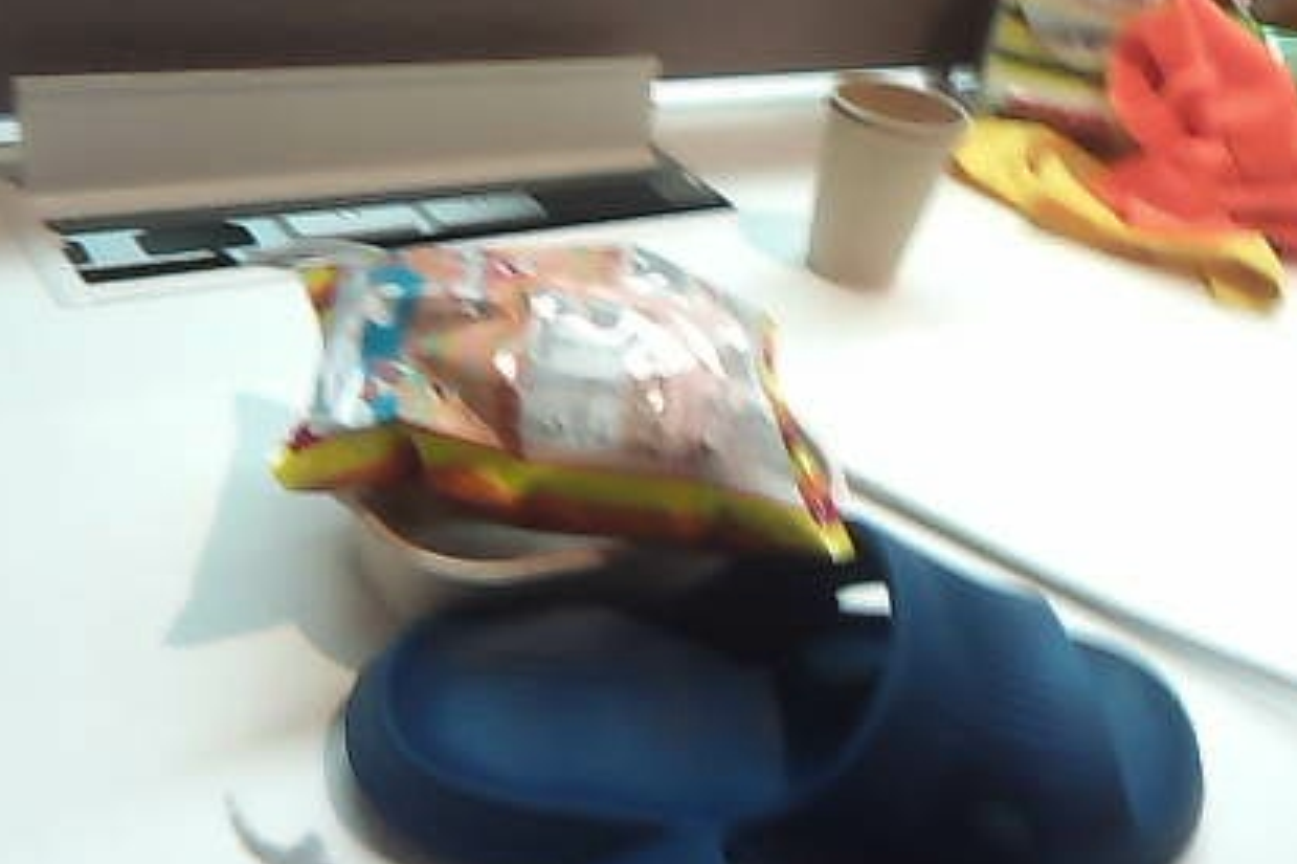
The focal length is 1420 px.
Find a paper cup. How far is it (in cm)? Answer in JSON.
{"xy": [893, 130], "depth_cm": 72.4}
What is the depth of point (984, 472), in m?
0.65
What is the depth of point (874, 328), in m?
0.74
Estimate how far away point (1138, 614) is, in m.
0.58
